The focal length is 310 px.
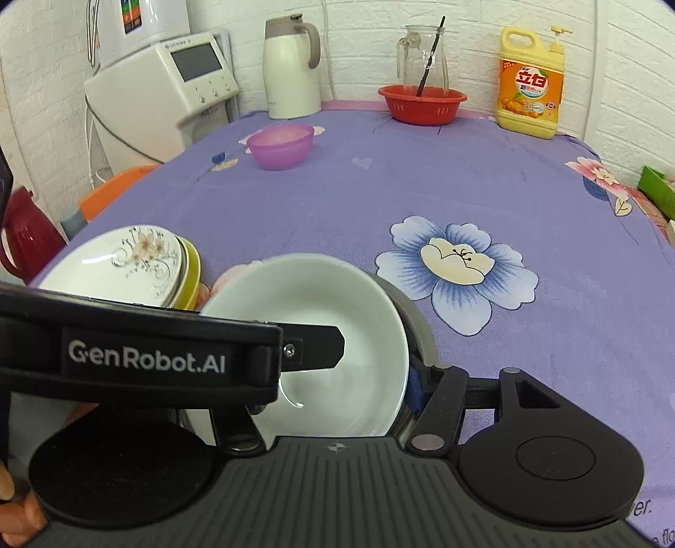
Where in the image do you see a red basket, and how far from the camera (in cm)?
(422, 103), 50.2 cm

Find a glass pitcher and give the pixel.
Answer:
(422, 60)

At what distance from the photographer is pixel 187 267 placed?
0.229 meters

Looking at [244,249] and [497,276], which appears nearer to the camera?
[497,276]

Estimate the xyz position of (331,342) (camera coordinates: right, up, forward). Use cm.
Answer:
(-0.2, -2.5, 11.2)

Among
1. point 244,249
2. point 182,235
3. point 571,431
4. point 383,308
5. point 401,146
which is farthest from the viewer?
point 401,146

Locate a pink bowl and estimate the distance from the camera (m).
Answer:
(279,145), 0.386 m

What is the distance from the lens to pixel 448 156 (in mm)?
426

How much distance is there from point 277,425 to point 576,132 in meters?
0.855

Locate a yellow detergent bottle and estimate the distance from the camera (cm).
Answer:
(529,84), 45.4 cm

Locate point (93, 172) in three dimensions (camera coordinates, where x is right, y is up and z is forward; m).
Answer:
(-0.839, 0.348, 0.792)

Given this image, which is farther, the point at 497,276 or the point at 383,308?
the point at 497,276

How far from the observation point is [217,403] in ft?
0.214

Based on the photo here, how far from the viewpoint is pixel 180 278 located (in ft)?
0.710

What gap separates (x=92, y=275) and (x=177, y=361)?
11.36 inches

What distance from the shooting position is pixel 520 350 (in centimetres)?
18.6

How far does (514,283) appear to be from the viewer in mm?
230

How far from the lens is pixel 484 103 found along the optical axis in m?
0.609

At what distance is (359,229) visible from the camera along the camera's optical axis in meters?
0.299

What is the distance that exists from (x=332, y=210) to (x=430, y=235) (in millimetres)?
106

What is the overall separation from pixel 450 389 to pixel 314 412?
0.071m
